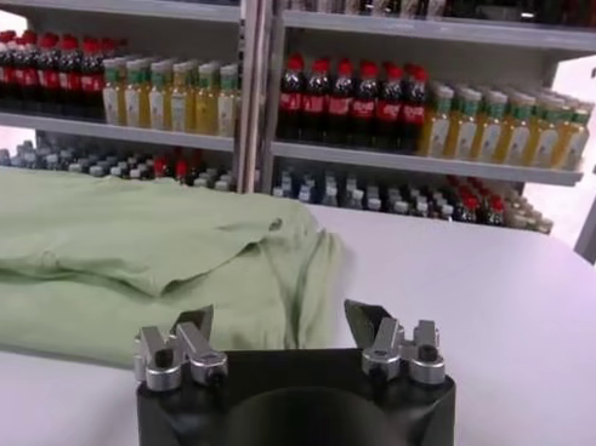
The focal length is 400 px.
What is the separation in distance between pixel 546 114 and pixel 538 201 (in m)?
0.564

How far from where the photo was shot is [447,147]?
3.873 ft

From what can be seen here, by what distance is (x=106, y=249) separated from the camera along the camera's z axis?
0.333 metres

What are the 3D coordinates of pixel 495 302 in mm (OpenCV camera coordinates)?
(169, 68, 354)

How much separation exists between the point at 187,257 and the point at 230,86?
920 millimetres

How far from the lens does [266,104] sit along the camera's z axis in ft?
3.761

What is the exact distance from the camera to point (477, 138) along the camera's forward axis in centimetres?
115.8

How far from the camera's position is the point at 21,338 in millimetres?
236

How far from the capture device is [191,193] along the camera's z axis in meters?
0.501

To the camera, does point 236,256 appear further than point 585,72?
No

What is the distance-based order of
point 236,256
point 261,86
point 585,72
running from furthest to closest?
1. point 585,72
2. point 261,86
3. point 236,256

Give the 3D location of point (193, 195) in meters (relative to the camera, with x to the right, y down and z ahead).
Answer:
(-0.130, -0.034, 0.493)

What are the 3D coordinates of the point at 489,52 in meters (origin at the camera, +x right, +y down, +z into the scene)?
(0.631, -0.564, 1.371)

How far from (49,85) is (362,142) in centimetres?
96.5

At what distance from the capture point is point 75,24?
1.407 metres

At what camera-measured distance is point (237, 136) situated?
3.632ft

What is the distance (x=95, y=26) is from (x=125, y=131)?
520 millimetres

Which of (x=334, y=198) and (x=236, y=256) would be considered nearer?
(x=236, y=256)

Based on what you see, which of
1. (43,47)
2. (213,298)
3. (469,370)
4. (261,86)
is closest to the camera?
(469,370)

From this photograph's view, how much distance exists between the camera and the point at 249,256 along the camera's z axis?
36.8 centimetres

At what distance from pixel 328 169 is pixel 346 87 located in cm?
34.0

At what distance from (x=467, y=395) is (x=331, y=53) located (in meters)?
1.302

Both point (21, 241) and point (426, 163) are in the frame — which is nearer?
point (21, 241)
